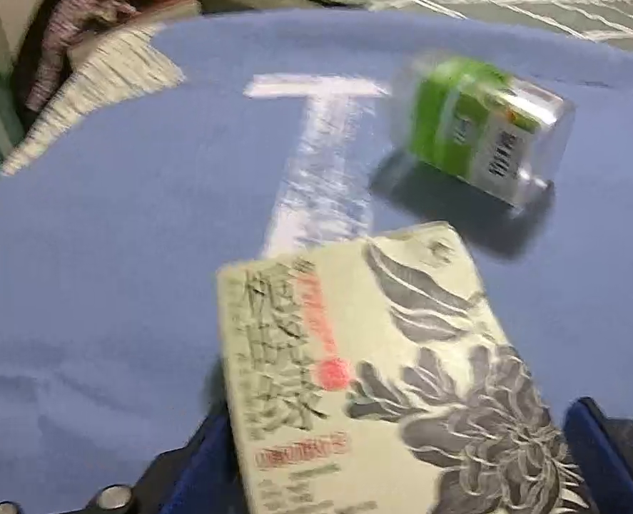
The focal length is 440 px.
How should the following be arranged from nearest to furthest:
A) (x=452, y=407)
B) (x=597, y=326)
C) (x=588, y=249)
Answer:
(x=452, y=407) < (x=597, y=326) < (x=588, y=249)

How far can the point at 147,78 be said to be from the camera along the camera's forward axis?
292 millimetres

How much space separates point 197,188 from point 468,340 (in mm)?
146

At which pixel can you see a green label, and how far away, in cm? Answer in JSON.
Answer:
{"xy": [476, 126], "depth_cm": 15.6}

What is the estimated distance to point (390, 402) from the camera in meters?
0.090

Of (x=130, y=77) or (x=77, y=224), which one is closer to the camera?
(x=77, y=224)

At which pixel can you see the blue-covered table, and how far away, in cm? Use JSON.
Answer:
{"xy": [45, 264], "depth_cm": 17.9}

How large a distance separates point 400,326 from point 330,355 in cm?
1.8

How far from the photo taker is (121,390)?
0.133 metres

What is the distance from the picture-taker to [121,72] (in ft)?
0.996

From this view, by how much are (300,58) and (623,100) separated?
0.222 m

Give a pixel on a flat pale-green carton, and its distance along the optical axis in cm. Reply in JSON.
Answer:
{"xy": [402, 464], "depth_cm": 8.1}

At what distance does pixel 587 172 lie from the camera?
0.184 metres

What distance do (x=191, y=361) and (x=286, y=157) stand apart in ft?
0.358

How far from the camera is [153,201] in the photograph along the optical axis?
197mm

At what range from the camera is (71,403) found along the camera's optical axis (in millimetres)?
131

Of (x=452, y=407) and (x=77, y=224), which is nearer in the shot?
(x=452, y=407)

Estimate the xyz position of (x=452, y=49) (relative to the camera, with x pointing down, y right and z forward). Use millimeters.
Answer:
(-145, 87, 268)

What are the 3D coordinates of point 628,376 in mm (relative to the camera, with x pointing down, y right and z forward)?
(39, 102, 114)

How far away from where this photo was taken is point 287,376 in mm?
98
